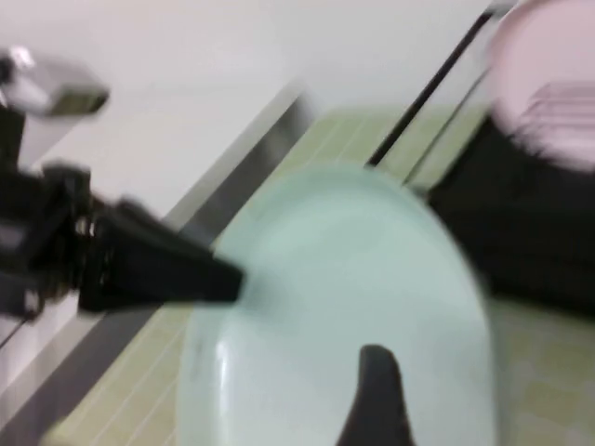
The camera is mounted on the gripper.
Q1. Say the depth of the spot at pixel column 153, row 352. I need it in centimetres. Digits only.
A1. 63.9

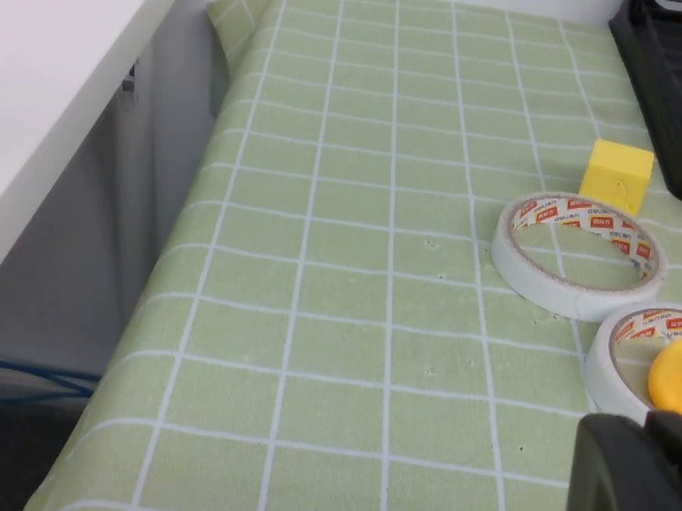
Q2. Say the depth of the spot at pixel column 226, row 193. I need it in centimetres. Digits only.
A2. 47.4

